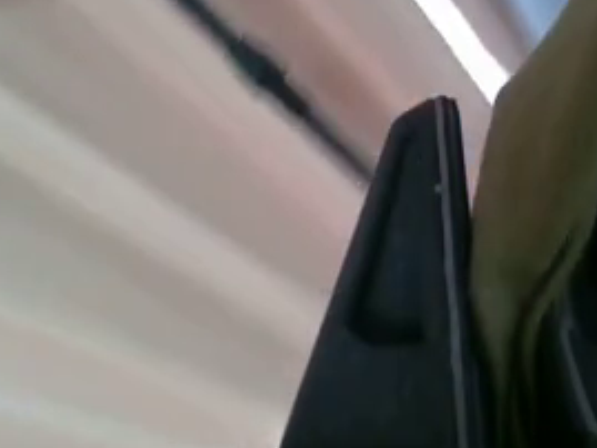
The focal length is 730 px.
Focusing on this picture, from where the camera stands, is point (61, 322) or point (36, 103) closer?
point (36, 103)

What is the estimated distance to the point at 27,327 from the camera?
1.055m

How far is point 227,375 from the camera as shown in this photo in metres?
1.253

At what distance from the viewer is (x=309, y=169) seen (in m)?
1.032

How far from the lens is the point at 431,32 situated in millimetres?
857

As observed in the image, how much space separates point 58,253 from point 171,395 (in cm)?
35.8

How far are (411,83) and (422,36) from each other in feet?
0.274

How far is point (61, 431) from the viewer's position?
1236 mm

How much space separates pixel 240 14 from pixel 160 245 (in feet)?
1.177

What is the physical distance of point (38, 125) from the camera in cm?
82.9

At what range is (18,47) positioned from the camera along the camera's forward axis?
780mm

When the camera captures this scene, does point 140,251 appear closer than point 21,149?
No

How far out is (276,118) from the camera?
917 millimetres

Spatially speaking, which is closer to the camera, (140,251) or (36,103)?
(36,103)

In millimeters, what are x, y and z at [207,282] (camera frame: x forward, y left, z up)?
(1125, 128, -84)

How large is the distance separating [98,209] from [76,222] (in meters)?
0.039

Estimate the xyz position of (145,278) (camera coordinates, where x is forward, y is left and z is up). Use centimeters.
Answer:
(108.3, 20.8, -7.3)

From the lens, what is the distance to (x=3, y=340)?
3.491 ft

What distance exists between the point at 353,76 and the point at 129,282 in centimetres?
42.4

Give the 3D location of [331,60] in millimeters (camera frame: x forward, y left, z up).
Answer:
(912, -42, 204)

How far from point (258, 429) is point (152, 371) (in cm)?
28.8
